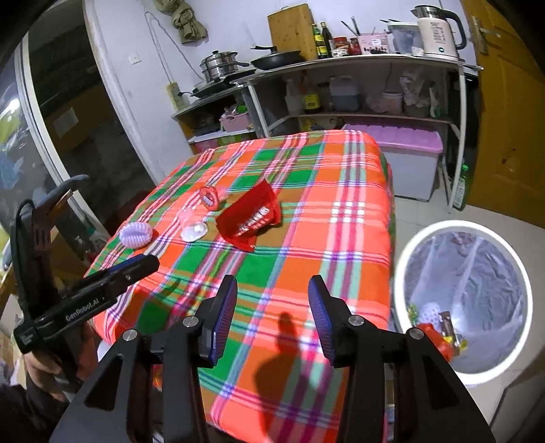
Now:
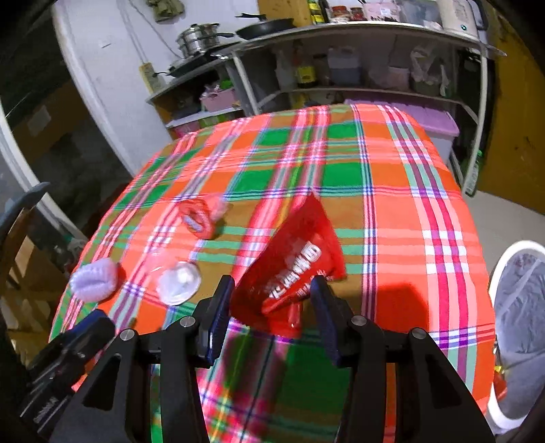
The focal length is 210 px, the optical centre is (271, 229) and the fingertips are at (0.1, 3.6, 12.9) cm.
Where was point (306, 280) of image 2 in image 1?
[258, 222]
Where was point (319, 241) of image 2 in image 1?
[269, 205]
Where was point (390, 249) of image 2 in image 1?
[309, 211]
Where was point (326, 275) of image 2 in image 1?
[269, 220]
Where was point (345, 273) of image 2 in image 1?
[281, 221]
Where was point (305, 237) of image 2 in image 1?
[262, 204]
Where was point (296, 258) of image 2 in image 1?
[256, 214]
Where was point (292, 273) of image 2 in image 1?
[253, 220]
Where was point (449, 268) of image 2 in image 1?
[346, 220]
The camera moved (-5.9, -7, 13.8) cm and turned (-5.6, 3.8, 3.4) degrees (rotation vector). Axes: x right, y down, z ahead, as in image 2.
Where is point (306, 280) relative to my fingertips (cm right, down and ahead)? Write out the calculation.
Match in image 1: (258, 222)
Lens distortion: small
Corrected for the turn = (258, 222) rotated by (5.6, -3.8, -3.4) degrees = (243, 202)
Disparity in y = 202 − 280 = -78 px
Pixels from centre = 202 − 229 = -27 px
Depth = (focal length × move down − pixels from centre × move ahead) ÷ disparity = (210 × (-7) − (-27) × 13.8) ÷ (-78) = (-1470 − (-372.6)) ÷ (-78) = -1097.4 ÷ (-78) = 14.1 cm
Right of the camera ≈ 2.4 cm
Down from the camera ≈ 3.6 cm
Offset = (right, down, depth) − fingertips = (2.4, 3.6, 14.1) − (0.1, 3.6, 12.9) = (2.3, 0.0, 1.2) cm
Between the fingers? maybe
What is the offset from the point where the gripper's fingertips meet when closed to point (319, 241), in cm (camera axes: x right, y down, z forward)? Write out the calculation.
Match in image 1: (269, 205)
Lens distortion: small
Corrected for the turn = (269, 205) rotated by (5.6, -3.8, -3.4) degrees = (253, 184)
Disparity in x = 253 − 319 = -66 px
Pixels from centre = 253 − 271 = -18 px
Depth = (focal length × move right − pixels from centre × move ahead) ÷ disparity = (210 × (-5.9) − (-18) × 13.8) ÷ (-66) = (-1239 − (-248.4)) ÷ (-66) = -990.6 ÷ (-66) = 15.0 cm
Right of the camera = (x − centre x) × depth ÷ focal length = (319 − 271) × 15.0 ÷ 210 = 3.4 cm
Down from the camera = (y − centre y) × depth ÷ focal length = (241 − 229) × 15.0 ÷ 210 = 0.9 cm
Offset = (right, down, depth) − fingertips = (3.4, 0.9, 15.0) − (0.1, 3.6, 12.9) = (3.3, -2.7, 2.1) cm
Between the fingers? no
